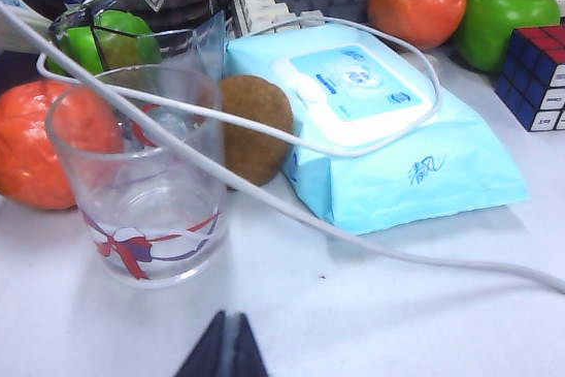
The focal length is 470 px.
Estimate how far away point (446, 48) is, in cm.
44.9
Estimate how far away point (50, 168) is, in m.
0.256
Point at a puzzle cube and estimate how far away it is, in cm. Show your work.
Location: (549, 77)
Edges: (546, 26), (546, 130)
Apparent size = 130 - 26 = 104 px
Actual size ≈ 7.7 cm
Depth = focal length × actual size / apparent size = 470 × 7.7 / 104 = 34.8 cm
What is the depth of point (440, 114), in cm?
29.7
